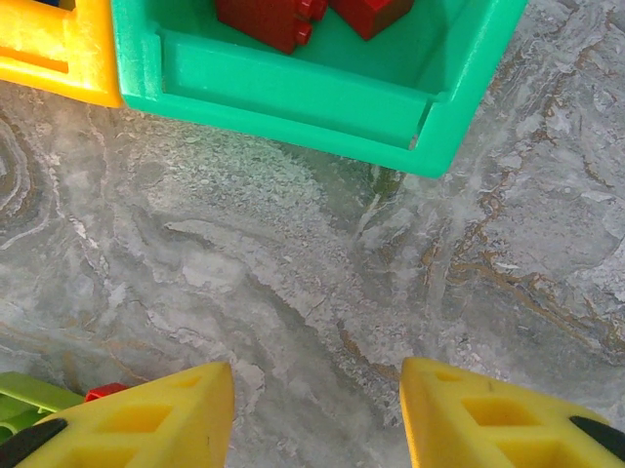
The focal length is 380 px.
How far off is the green bin at pixel (x=293, y=97) from whoever took this picture?
Answer:
5.1 in.
From the camera, how far is the lime lego at pixel (x=24, y=395)?
Answer:
4.6 in.
Need depth of the spot at pixel (x=325, y=100) from the camera.
Answer:
5.1 in.
Roughly how far is the spot at pixel (x=325, y=100) from the lime lego at pixel (x=24, y=395) in the actual scene?
Answer:
5.3 in.
Looking at this photo, is the spot at pixel (x=519, y=315) farther from the camera than the spot at pixel (x=424, y=410)? Reply YES or NO.
Answer:
YES.
Estimate how far from the lens the spot at pixel (x=177, y=413) is.
Answer:
2.6 in.
What's the 3D distance the green bin at pixel (x=293, y=97) to the spot at pixel (x=519, y=315)?
Answer:
5.0 in.
